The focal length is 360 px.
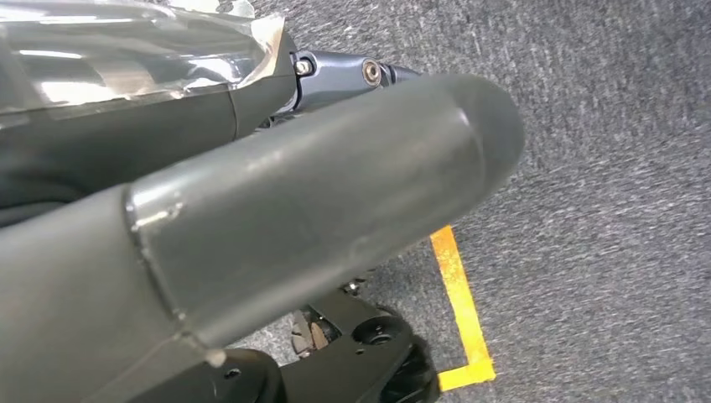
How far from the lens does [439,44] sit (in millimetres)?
483

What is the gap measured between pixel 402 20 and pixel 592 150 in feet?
1.039

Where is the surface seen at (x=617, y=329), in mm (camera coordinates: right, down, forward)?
(395, 189, 542)

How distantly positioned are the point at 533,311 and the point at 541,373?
4.21 inches

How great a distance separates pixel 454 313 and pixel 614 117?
1.166 ft

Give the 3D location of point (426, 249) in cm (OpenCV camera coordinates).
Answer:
(10.3, 6.7, 53.8)

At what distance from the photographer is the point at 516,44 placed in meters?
0.476

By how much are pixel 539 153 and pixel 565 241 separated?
13.6 cm

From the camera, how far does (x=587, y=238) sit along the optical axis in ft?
1.706

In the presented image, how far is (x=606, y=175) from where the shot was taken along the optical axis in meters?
0.501

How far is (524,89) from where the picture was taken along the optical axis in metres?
0.487

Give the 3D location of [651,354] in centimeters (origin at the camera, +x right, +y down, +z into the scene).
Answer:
(45.1, 22.9, 54.6)

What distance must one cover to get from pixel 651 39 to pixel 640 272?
0.321 metres

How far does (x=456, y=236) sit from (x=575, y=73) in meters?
0.271

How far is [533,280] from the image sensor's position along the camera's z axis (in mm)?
538

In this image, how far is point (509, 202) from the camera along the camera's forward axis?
518 mm

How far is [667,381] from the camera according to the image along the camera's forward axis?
55.3 centimetres

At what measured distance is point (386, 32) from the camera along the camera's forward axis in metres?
0.485
